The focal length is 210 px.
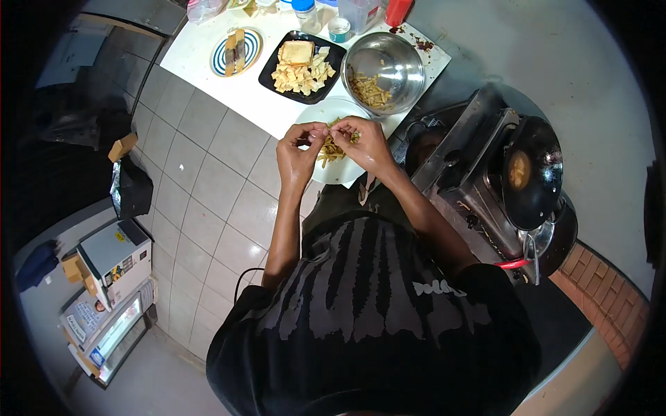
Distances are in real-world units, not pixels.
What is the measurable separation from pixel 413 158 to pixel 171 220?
2.05 m

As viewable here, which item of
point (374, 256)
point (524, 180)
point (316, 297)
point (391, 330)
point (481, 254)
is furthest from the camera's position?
point (481, 254)

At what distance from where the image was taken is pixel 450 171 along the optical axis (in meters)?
0.59

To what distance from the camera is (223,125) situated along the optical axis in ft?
4.20

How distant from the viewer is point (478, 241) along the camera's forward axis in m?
0.67

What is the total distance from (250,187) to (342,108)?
3.514 ft

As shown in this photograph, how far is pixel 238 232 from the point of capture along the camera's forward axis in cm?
153.7

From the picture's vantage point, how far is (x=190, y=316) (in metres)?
1.94

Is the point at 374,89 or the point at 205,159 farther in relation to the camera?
the point at 205,159

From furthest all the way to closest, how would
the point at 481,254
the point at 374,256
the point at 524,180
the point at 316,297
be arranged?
the point at 481,254 → the point at 524,180 → the point at 374,256 → the point at 316,297

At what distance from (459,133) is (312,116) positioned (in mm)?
474

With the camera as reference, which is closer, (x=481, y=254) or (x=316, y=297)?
(x=316, y=297)

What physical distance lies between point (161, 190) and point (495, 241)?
7.746 ft

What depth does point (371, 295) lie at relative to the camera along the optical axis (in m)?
0.25

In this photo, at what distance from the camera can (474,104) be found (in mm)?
529

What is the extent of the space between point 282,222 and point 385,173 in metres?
0.20

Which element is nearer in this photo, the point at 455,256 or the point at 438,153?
the point at 455,256

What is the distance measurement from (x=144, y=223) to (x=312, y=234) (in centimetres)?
218.1

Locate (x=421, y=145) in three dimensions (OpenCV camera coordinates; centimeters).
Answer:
(50.5, -40.5, 114.1)

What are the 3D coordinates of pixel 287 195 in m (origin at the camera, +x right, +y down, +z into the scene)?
(-0.086, -0.035, 0.370)

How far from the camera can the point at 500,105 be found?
48.0 centimetres

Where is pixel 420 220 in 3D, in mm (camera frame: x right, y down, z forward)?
(150, 11, 359)

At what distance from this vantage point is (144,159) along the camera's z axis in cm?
134.9
